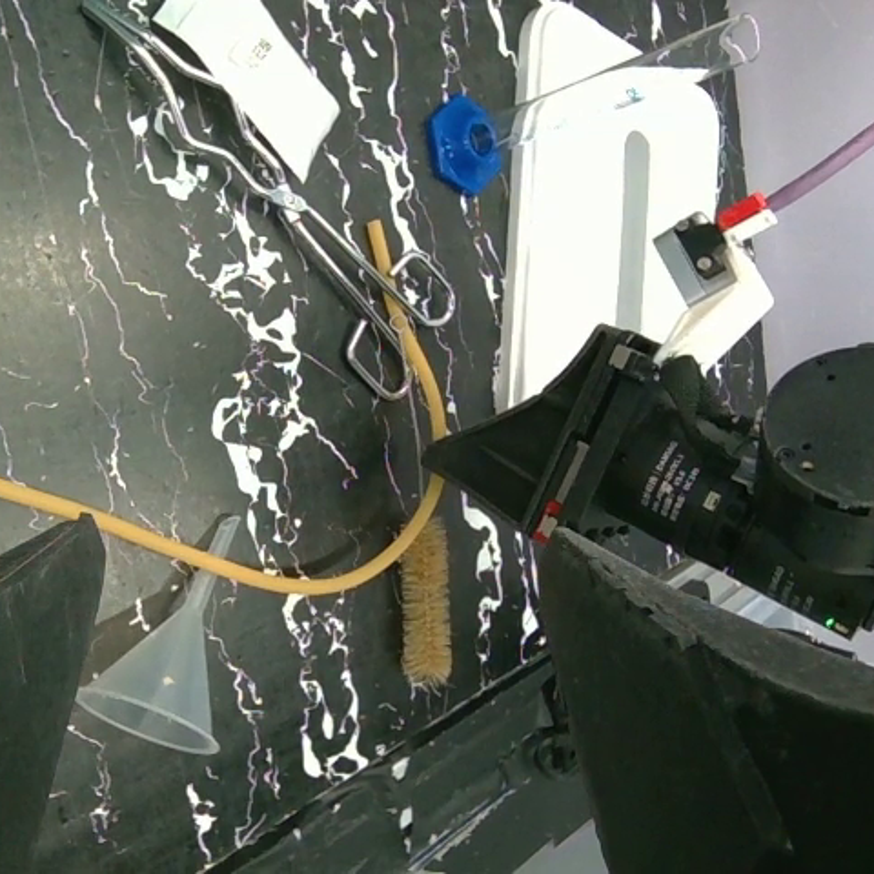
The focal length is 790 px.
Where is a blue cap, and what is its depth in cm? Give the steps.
Location: (461, 132)
Opposite edges: (453, 97), (473, 195)
Apparent size = sqrt((473 - 453)^2 + (195 - 97)^2) = 100 px
Actual size ≈ 5.6 cm
Distance = focal length * actual size / apparent size = 790 * 5.6 / 100 = 44.2 cm
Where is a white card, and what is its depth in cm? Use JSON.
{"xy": [279, 104], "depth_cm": 37.4}
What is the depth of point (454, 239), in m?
0.46
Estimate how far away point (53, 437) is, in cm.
32.5
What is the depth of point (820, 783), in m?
0.06
